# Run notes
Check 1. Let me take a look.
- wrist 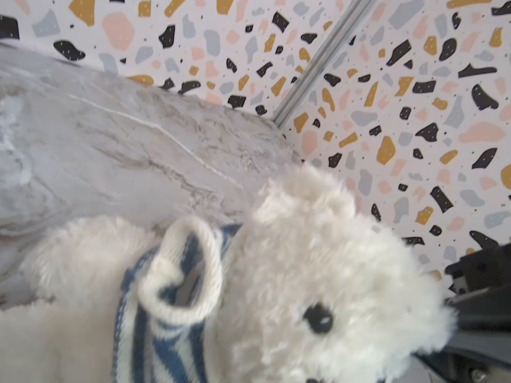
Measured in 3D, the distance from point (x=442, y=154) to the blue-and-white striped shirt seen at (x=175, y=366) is 74.6 centimetres.
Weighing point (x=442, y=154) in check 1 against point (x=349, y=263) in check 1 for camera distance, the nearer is point (x=349, y=263) in check 1.
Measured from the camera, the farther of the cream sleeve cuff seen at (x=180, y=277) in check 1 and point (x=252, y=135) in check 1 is point (x=252, y=135) in check 1.
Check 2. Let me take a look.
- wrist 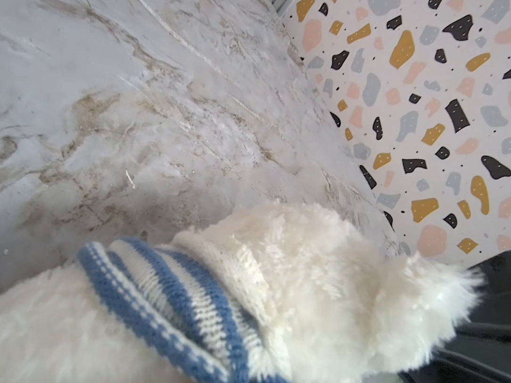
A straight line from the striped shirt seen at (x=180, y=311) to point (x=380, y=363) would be 7.3 centimetres long.
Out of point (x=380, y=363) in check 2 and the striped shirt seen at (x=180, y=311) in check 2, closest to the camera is the striped shirt seen at (x=180, y=311) in check 2.
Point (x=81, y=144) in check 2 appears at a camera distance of 26.3 centimetres.
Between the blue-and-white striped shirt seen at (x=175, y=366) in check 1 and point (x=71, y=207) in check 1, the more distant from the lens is point (x=71, y=207) in check 1.
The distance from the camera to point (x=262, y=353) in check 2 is 9.2 centimetres.
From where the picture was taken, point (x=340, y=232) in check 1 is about 14.7 centimetres away.
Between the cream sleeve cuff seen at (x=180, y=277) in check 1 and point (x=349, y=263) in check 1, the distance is 8.1 centimetres.
